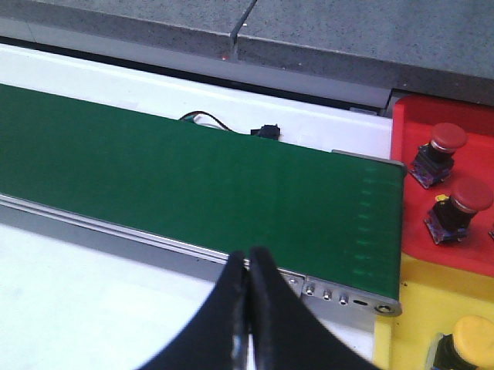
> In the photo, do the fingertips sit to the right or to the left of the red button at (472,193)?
left
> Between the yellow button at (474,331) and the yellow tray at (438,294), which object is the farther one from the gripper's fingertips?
yellow tray
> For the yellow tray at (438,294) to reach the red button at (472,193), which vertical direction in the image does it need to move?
up
